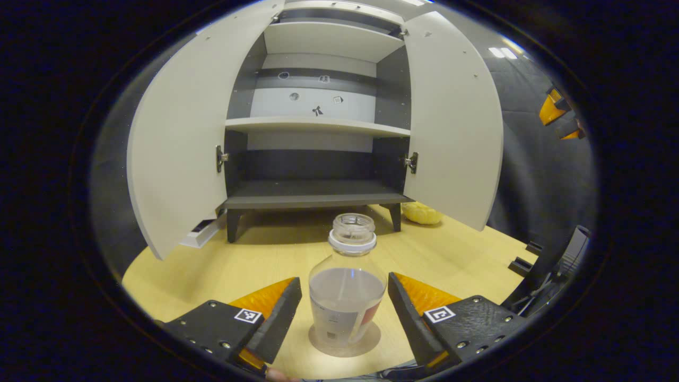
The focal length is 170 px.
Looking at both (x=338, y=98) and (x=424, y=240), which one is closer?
(x=424, y=240)

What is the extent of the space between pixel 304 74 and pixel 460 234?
44.2 cm

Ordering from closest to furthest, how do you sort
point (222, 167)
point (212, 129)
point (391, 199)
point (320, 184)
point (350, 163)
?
point (212, 129) → point (222, 167) → point (391, 199) → point (320, 184) → point (350, 163)

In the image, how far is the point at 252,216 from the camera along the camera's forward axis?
0.261 meters

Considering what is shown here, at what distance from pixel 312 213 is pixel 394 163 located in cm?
16.6

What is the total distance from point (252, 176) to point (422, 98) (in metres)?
0.313

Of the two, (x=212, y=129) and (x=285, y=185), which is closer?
(x=212, y=129)

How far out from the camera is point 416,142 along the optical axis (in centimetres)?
18.8

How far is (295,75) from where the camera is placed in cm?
24.9

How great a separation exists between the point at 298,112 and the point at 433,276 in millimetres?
356

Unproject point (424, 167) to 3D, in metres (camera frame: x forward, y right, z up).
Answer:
(0.180, 0.100, 0.035)

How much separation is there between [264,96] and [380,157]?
0.858ft

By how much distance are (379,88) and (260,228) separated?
0.372 m

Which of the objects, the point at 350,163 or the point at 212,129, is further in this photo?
the point at 350,163

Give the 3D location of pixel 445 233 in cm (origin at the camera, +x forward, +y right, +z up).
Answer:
(23.0, 17.2, -7.2)

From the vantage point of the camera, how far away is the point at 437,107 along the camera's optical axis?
0.475ft

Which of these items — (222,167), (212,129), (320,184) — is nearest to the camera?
(212,129)

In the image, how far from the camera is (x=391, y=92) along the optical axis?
0.238 m

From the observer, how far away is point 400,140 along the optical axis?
228 mm

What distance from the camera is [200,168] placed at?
0.349 feet

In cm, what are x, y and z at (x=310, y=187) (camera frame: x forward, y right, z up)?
(23.8, -4.2, 1.1)

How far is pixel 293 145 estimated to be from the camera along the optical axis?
0.291m

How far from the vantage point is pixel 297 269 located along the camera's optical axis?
15.7cm
